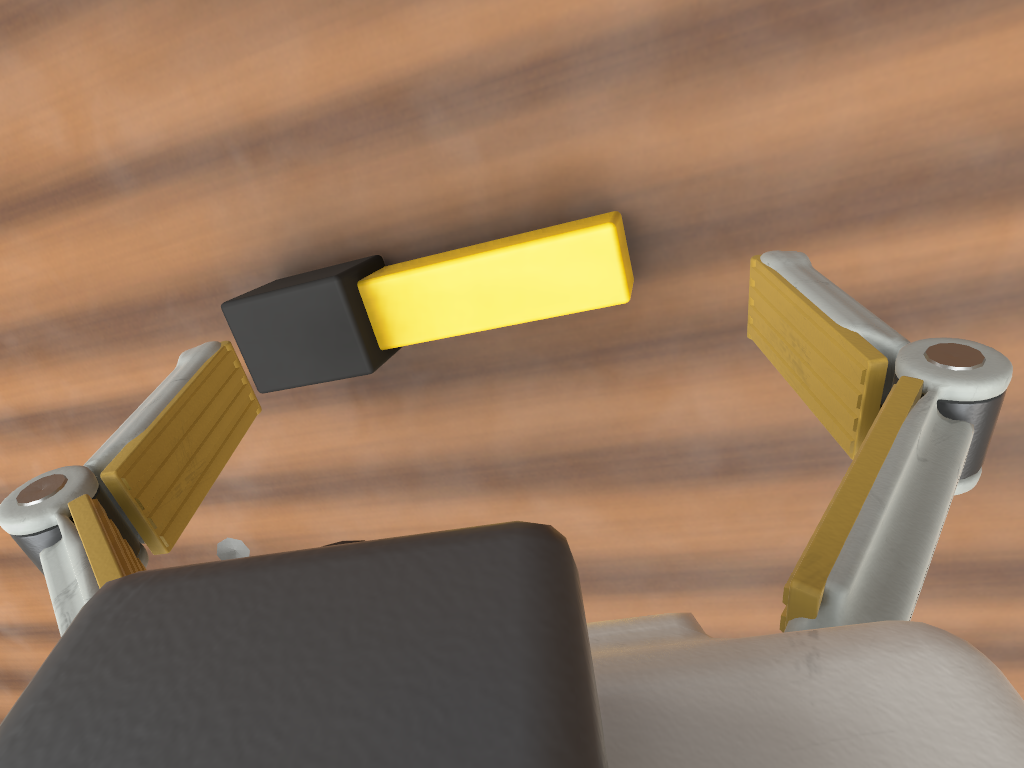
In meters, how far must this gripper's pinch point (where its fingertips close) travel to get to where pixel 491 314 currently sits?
0.031

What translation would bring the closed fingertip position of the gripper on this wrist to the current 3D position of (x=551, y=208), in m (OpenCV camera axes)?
(0.020, -0.047, 0.036)

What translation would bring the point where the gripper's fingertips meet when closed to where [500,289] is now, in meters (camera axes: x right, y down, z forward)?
(0.002, -0.017, 0.025)

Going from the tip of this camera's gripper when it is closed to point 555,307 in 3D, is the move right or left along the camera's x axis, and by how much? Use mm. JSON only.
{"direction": "right", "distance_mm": 20}

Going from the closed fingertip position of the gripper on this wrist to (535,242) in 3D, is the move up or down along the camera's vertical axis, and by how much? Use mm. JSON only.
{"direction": "up", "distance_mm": 31}

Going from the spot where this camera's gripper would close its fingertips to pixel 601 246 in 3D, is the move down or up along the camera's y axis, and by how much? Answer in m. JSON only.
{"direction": "up", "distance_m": 0.028}

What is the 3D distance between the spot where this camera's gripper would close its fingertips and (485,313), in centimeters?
3.1

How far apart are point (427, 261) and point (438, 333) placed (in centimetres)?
2.5

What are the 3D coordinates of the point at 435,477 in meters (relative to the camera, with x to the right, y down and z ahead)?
(-0.034, 0.041, 0.267)

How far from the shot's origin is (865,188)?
18.5 cm

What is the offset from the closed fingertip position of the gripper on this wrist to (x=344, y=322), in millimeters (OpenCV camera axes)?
(-50, -7, 32)

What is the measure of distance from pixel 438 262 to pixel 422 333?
2.6 cm

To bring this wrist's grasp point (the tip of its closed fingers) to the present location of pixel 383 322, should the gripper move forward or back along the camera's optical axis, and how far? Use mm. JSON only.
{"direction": "forward", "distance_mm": 40}

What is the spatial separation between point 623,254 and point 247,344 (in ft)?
0.445

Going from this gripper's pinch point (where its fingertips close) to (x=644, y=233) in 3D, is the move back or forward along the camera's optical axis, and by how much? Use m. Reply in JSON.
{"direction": "forward", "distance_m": 0.033}

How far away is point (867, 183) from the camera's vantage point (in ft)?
0.604

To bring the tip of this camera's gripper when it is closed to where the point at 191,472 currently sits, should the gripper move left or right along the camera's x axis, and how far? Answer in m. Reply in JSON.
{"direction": "left", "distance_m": 0.071}

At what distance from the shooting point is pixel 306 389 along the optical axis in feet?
0.864

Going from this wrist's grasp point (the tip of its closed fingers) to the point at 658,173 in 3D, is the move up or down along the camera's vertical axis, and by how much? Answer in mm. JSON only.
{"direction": "up", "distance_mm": 55}

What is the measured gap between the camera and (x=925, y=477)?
9.3 cm
